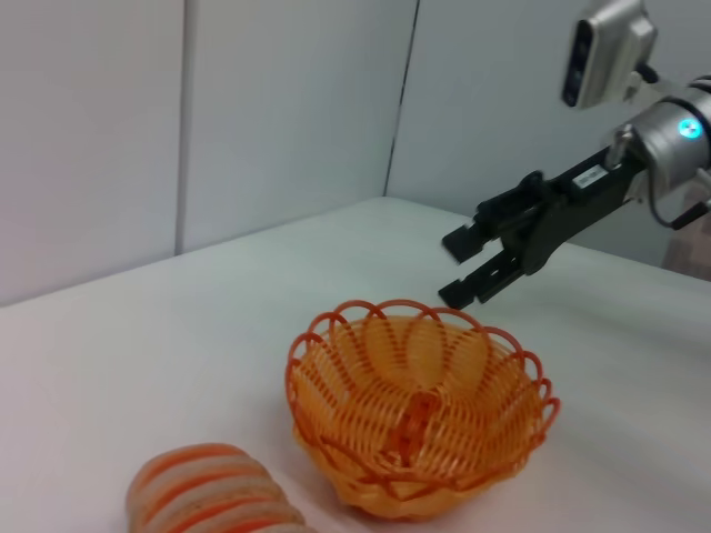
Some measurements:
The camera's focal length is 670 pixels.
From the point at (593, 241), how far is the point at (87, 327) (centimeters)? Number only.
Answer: 61.8
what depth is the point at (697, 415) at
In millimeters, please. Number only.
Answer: 452
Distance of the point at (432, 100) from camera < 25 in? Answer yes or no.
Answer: No
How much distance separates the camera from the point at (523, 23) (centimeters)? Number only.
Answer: 79.6
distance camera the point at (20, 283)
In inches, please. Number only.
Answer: 18.2
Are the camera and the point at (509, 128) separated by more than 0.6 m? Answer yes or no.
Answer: Yes
